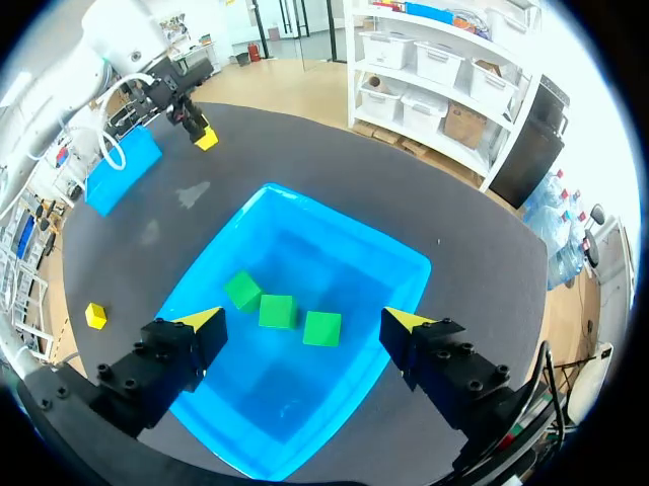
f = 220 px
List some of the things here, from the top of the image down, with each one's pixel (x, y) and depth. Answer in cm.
1. white shelf: [459, 92], 75.6 cm
2. white storage bin: [385, 106], 117.0 cm
3. white storage bin: [424, 111], 100.9 cm
4. cardboard box: [462, 125], 98.4 cm
5. white shelf: [473, 159], 103.4 cm
6. green cube: [242, 290], 19.1 cm
7. green cube: [277, 311], 17.8 cm
8. green cube: [321, 329], 16.7 cm
9. blue plastic tray: [269, 400], 16.3 cm

